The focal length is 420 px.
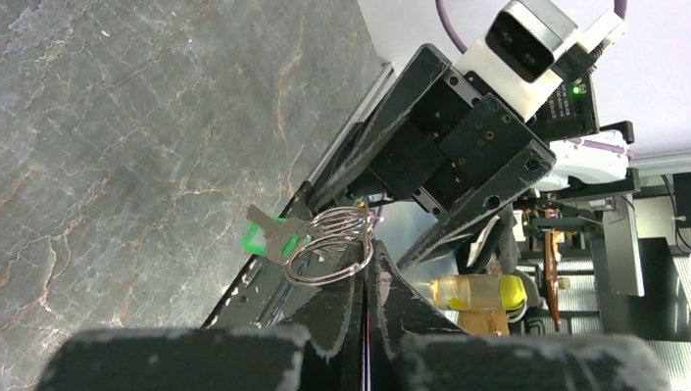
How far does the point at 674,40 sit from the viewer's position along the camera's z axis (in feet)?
2.006

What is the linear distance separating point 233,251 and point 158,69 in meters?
0.172

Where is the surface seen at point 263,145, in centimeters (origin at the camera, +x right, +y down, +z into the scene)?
(-8.7, -5.3, 45.6)

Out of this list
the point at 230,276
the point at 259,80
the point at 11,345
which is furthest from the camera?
the point at 259,80

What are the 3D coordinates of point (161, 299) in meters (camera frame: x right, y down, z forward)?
(-0.142, 0.080, 0.335)

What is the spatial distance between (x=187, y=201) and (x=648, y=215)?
4427mm

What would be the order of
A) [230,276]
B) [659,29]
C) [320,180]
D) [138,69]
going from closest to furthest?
1. [138,69]
2. [230,276]
3. [320,180]
4. [659,29]

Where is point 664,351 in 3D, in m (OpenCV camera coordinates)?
(2.775, 1.360, 3.511)

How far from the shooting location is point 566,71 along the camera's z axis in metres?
0.238

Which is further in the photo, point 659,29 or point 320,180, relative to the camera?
point 659,29

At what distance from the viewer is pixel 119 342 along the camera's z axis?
0.034m

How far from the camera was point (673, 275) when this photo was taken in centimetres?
368.1

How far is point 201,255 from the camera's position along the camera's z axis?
1.222ft

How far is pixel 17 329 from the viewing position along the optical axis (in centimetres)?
25.5

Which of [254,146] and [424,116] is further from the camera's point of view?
[254,146]

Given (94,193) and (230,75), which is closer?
(94,193)

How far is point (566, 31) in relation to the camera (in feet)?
0.733

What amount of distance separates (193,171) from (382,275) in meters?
0.308

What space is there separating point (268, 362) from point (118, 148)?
331mm

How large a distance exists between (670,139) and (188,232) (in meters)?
0.801

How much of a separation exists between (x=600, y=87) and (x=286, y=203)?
1.912 ft

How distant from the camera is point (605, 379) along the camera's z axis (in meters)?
0.030

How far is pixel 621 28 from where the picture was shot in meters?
0.229
